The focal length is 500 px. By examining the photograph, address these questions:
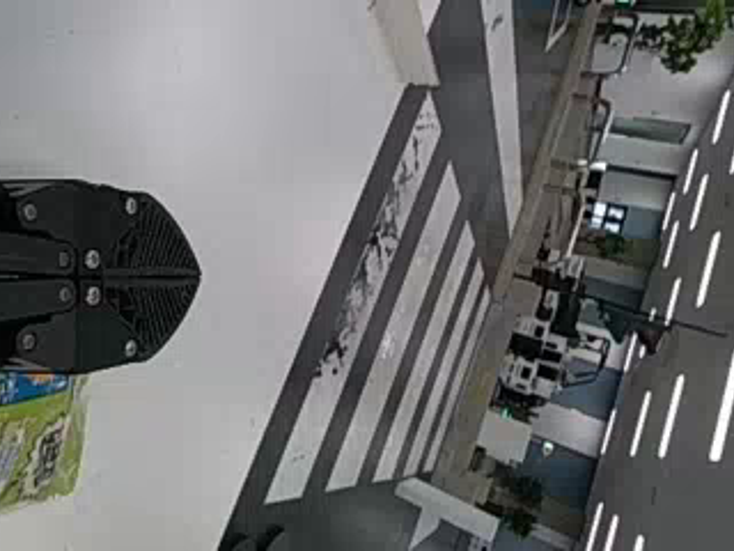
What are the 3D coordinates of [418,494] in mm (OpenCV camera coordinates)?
(465, 2011, 4588)

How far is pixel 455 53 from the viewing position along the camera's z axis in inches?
115.45

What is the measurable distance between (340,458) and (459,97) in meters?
2.377

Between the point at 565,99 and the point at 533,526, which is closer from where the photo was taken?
the point at 565,99

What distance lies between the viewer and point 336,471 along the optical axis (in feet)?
9.868

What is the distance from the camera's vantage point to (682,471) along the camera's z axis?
6233mm

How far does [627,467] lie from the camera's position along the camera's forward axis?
9505 millimetres

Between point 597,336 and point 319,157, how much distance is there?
11.860 m

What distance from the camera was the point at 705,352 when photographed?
22.325 ft

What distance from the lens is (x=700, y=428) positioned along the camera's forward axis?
6021 millimetres

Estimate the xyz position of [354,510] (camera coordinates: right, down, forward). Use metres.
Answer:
(-0.097, 1.699, 3.591)

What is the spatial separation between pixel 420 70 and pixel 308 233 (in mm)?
259

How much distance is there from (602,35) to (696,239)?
13.957 feet

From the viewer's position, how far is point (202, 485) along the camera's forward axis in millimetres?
475

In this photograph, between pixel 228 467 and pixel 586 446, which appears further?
pixel 586 446

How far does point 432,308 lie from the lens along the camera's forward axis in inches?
155.98

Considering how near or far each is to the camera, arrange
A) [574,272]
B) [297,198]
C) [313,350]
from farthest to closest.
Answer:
[574,272], [313,350], [297,198]

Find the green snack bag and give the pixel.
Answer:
(8, 448)
